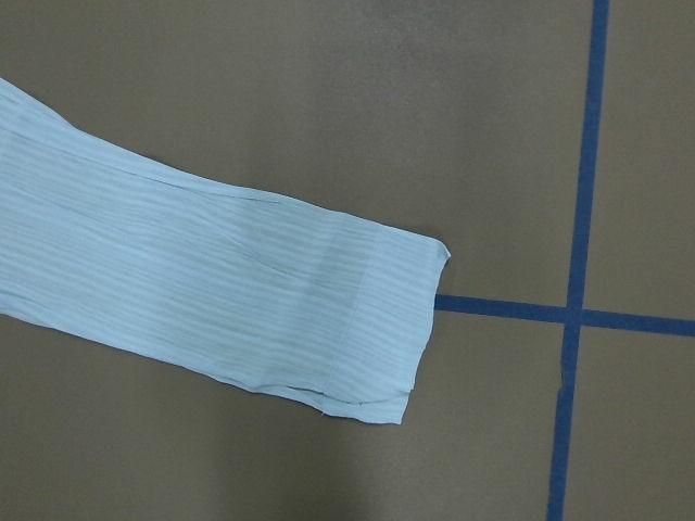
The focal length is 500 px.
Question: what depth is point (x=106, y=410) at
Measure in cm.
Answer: 31.8

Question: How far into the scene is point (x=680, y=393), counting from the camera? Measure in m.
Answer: 0.307

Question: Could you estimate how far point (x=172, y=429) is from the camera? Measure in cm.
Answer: 31.7

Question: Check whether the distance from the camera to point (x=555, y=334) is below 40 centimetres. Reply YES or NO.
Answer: YES

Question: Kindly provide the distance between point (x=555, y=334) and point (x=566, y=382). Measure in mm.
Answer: 30

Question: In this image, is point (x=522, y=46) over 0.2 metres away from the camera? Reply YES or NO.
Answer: YES

